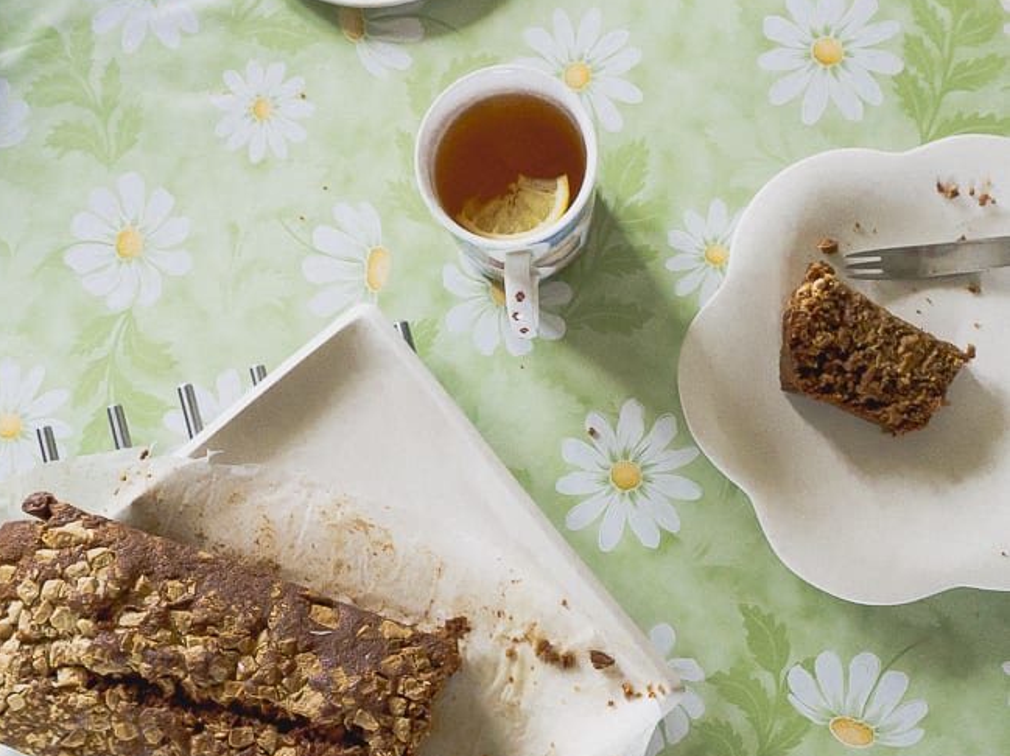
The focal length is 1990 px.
1. How much distance separates the camera from the lemon wedge at (x=519, y=207) in mm? Tell me briefly.
It's 848 mm away.
2. What's the straight distance from the lemon wedge at (x=519, y=207) over to the parchment paper at (x=481, y=738) in mm? Tell me briefly.
Estimated: 226 mm.
3. Guess how far the parchment paper at (x=481, y=738) is from the lens. Use mm. Tell me briefly.
825 mm, roughly.
4. Find the depth of the slice of cake on plate at (x=862, y=355). Use mm. Tell me briefly.
Looks like 821 mm.
5. Based on this photo, what's the distance between the slice of cake on plate at (x=862, y=355) and the point at (x=227, y=206) in mm? Tell me briefly.
Approximately 289 mm.
6. Can you tell if the point at (x=282, y=685) is closer to the camera than the point at (x=77, y=49)?
Yes.
7. Is it more than 430 mm from the camera to the teacup at (x=503, y=143)?
Yes.
8. Distance of the point at (x=227, y=206) from the lens in mm? Tell me briefly.
I'd estimate 906 mm.
